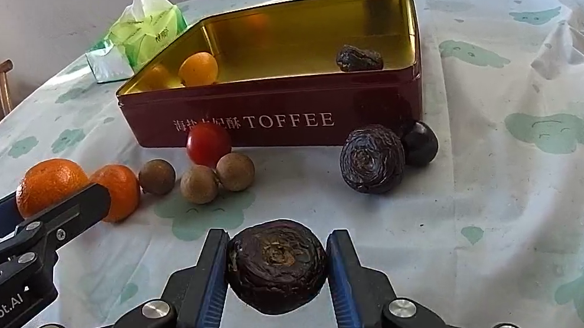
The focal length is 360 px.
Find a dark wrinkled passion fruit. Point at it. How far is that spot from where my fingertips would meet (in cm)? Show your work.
Where the fingertips would meet: pixel (281, 248), depth ≈ 12.9 cm
Dark wrinkled passion fruit: pixel (354, 59), depth ≈ 27.2 cm
Ahead = object depth - fingertip depth = 27.2 - 12.9 = 14.3 cm
Right of the fingertips ≈ 5.7 cm
Down from the fingertips ≈ -10.5 cm
Straight-line distance = √(ahead² + right² + down²) = √(14.3² + 5.7² + (-10.5)²) = 18.6 cm
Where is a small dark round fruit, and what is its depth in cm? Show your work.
Position in the image: (419, 141)
Opposite edges: (415, 122), (425, 166)
Size in the image = √((425 - 415)² + (166 - 122)²) = 45 px
Physical size ≈ 2.5 cm
Distance = focal length × physical size / size in the image = 360 × 2.5 / 45 = 20.0 cm
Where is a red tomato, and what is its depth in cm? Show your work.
Position in the image: (209, 141)
Opposite edges: (187, 140), (231, 149)
Size in the image = √((231 - 187)² + (149 - 140)²) = 45 px
Physical size ≈ 3.1 cm
Distance = focal length × physical size / size in the image = 360 × 3.1 / 45 = 24.8 cm
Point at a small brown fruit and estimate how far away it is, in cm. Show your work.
Position in the image: (199, 184)
Opposite edges: (198, 165), (198, 204)
Size in the image = 204 - 165 = 39 px
Physical size ≈ 2.4 cm
Distance = focal length × physical size / size in the image = 360 × 2.4 / 39 = 22.2 cm
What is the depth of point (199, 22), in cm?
39.2
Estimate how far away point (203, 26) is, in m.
0.398
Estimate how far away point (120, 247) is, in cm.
20.9
